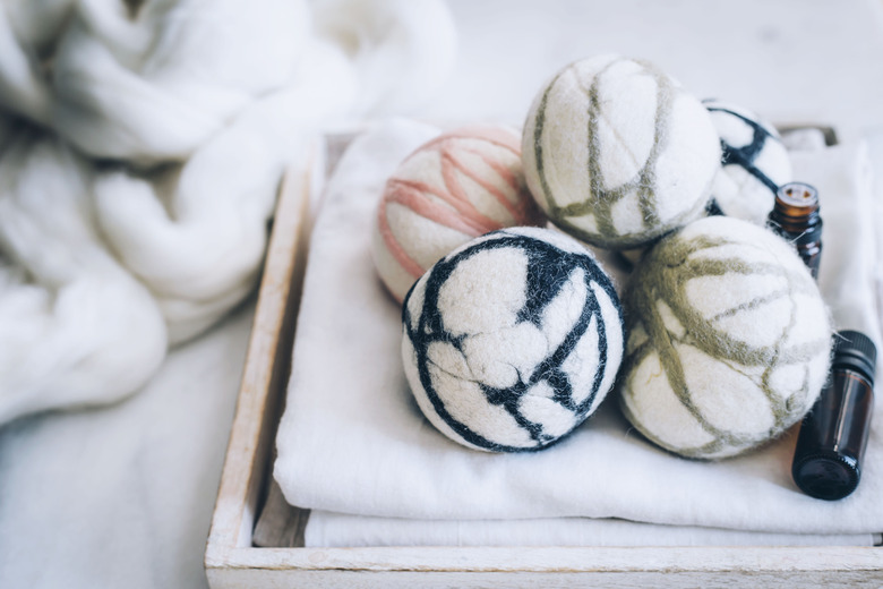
(1) Between the felted ball with pink swirl @ <448, 201> and the folded white towel @ <543, 534>, what's the distance?
Solution: 11.2 cm
(2) Calculate the distance from the felted ball with black swirl @ <513, 339> to the white felted ball @ <722, 339>.
Solution: 6.1 cm
(3) The surface at <161, 393> further away than the felted ball with pink swirl @ <448, 201>? (Y/N)
Solution: Y
